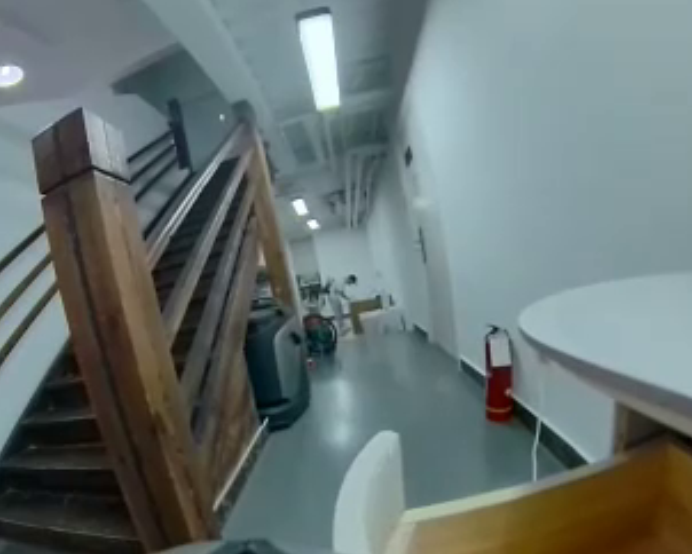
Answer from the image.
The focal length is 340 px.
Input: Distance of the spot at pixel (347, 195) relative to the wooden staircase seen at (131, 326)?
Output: About 485cm
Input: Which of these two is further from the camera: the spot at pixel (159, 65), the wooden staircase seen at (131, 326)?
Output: The spot at pixel (159, 65)
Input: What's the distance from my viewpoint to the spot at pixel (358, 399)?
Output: About 224cm
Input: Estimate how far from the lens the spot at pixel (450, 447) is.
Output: About 147cm
